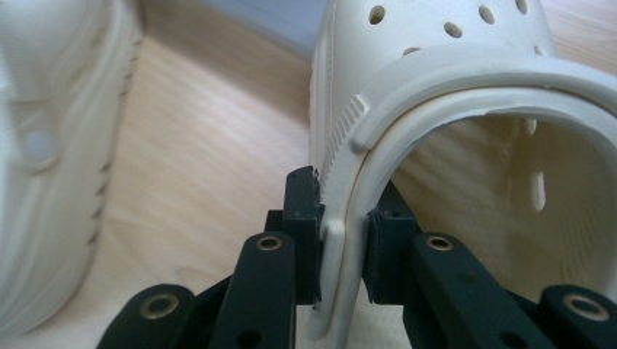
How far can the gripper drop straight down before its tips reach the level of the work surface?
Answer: 82 millimetres
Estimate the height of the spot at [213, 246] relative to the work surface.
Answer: 0 millimetres
